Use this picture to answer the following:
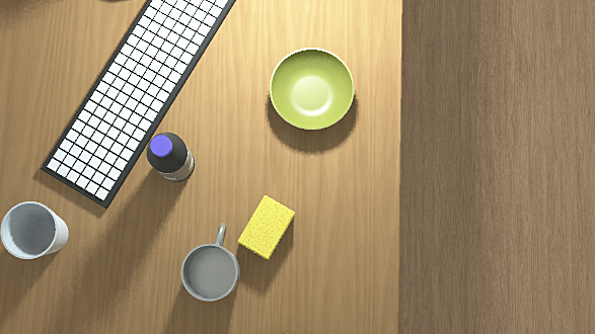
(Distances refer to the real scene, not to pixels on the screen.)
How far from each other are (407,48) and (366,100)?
782mm

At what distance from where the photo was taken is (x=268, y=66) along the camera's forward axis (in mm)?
1241

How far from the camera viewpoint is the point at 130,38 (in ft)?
4.015

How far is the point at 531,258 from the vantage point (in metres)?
1.896

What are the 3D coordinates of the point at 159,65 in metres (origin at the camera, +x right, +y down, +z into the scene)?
(-0.231, -0.171, 1.218)

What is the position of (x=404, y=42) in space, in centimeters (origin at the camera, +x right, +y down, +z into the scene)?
(28.5, -33.4, 197.3)

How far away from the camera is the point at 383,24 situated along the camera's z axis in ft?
4.128

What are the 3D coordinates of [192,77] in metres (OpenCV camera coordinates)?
(-0.179, -0.152, 1.234)

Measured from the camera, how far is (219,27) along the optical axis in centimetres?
124.9

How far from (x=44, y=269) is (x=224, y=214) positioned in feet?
1.009

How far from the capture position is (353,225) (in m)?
1.205

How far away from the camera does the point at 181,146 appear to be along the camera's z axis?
3.553 feet

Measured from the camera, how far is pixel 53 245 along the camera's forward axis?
3.565 ft

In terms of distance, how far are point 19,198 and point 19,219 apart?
0.081 meters

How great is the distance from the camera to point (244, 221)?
1.200 meters
